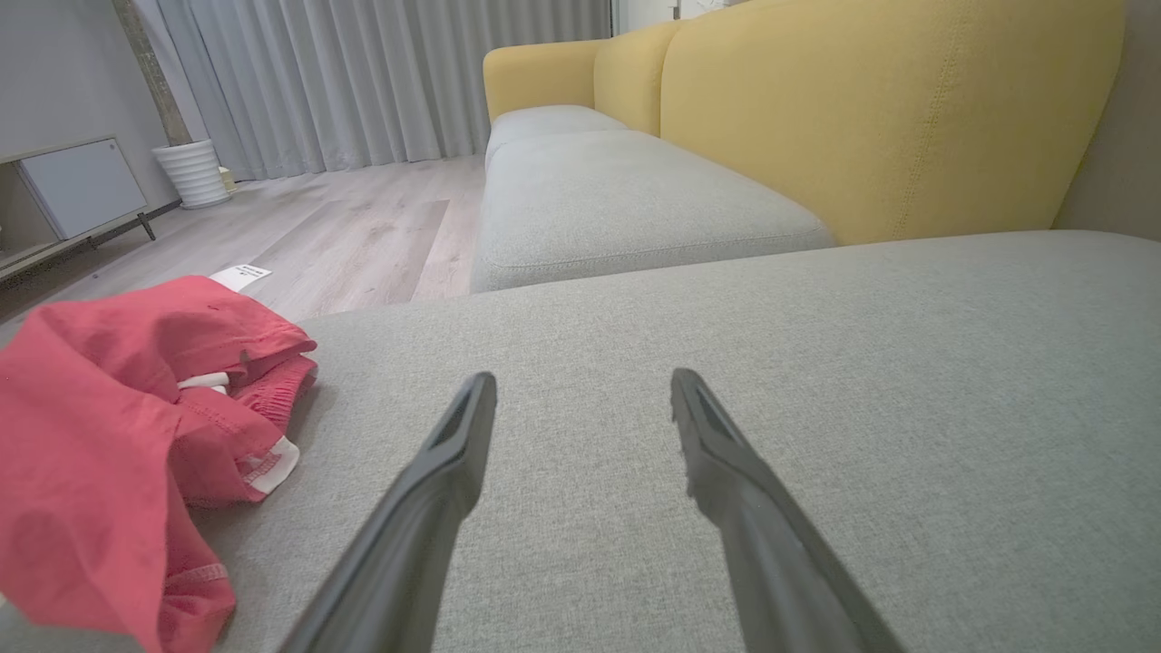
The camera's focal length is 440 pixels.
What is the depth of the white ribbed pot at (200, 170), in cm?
252.1
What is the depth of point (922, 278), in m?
0.39
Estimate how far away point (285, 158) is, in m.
3.37
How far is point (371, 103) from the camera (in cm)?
326.6
